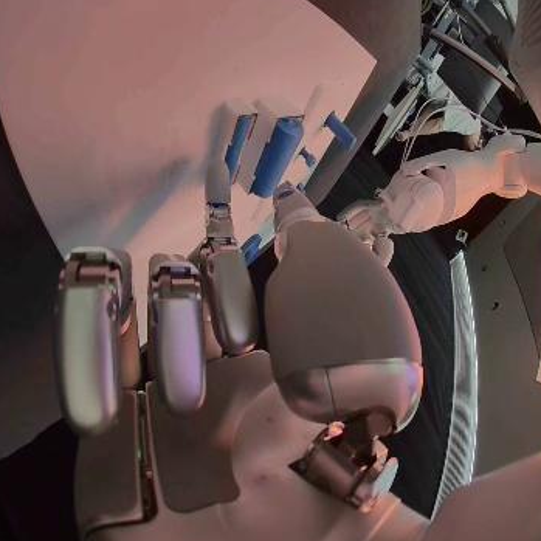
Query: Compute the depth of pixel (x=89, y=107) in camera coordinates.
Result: Roughly 5.0cm
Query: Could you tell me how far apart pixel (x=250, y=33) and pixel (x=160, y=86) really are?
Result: Roughly 5.3cm
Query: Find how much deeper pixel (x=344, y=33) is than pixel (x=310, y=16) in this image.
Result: Roughly 3.6cm
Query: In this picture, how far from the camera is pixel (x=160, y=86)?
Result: Roughly 6.8cm
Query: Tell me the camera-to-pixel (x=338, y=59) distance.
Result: Roughly 15.3cm
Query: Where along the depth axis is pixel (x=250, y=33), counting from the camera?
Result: Roughly 7.9cm
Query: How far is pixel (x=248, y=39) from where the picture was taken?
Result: Roughly 8.1cm
